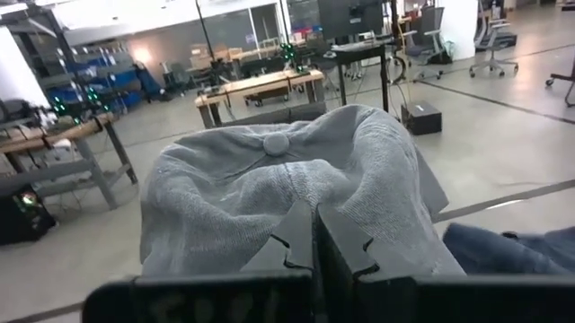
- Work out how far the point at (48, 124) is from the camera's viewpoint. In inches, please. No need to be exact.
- Approx. 86 inches.
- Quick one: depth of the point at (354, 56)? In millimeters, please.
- Approx. 2596 millimeters.
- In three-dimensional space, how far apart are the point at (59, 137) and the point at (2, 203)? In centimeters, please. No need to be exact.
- Approx. 56 centimeters.
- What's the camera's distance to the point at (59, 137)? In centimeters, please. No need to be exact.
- Approx. 194 centimeters.
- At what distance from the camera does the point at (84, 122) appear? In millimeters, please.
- Approx. 2116 millimeters.
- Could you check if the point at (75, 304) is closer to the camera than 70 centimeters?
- No.
